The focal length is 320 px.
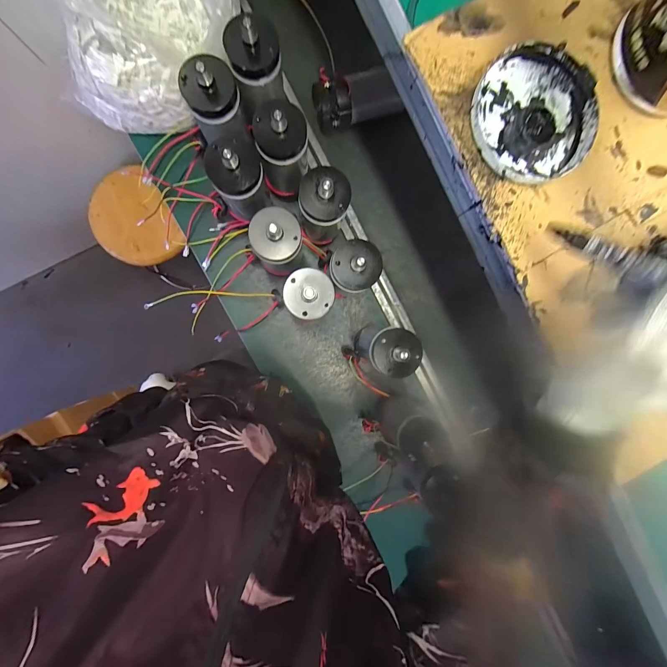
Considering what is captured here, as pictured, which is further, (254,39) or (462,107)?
(254,39)

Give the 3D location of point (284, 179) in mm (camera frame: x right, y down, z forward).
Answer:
(-92, -290, 608)

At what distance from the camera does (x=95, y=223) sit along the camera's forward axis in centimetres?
94.3

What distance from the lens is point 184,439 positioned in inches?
11.09

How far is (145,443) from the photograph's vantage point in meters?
0.262

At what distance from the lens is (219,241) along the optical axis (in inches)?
25.93

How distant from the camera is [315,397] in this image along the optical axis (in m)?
0.731

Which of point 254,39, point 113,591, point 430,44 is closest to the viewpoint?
point 113,591

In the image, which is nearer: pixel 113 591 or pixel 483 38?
pixel 113 591

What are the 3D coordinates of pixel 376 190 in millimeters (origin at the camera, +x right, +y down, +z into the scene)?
(95, -317, 720)

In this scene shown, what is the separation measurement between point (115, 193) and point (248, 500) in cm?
105.0

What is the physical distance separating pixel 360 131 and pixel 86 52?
489 mm

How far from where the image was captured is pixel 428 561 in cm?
31.5

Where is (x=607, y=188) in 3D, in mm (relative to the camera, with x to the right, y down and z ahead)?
(281, -149, 331)

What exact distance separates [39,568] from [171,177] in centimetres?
67.6

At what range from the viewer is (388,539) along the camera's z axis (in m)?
0.688

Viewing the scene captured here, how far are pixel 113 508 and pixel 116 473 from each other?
30 mm

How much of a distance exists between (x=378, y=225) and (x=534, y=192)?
0.438 metres

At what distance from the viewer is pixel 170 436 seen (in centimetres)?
27.5

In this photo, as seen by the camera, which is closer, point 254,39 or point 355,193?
point 254,39

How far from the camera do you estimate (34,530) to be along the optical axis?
178 millimetres

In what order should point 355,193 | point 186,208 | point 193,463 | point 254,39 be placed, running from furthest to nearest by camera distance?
point 355,193 → point 186,208 → point 254,39 → point 193,463

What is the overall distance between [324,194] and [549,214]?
0.300 metres
